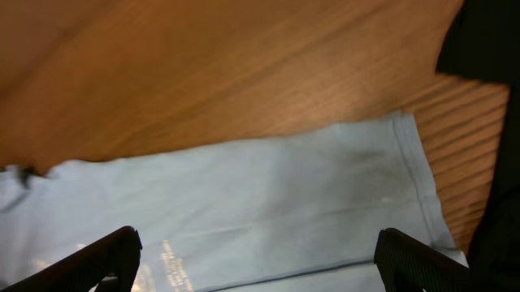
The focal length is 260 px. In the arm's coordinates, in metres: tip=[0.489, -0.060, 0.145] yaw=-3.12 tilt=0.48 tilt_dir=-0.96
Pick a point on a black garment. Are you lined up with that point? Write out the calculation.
Black garment: at (479, 56)
Spot straight below the gripper: (304, 178)
Error right in the picture ≈ 0.128 m
Error up in the picture ≈ 0.099 m
Picture right, in the arm's axes = (cos(yaw), sin(yaw)) = (cos(-3.12), sin(-3.12)) = (-1.000, -0.022)
Picture up, in the arm's axes = (-sin(yaw), cos(yaw)) = (0.022, -1.000)
Move = error right × picture right + error up × picture up = 0.128 × (-1.000, -0.022) + 0.099 × (0.022, -1.000) = (-0.126, -0.102) m
New position = tip + move = (0.489, -0.060) + (-0.126, -0.102) = (0.363, -0.162) m
Distance to move = √((-0.126)² + (-0.102)²) = 0.162 m
Lined up (within 0.02 m)? 0.162 ≥ 0.02, so no
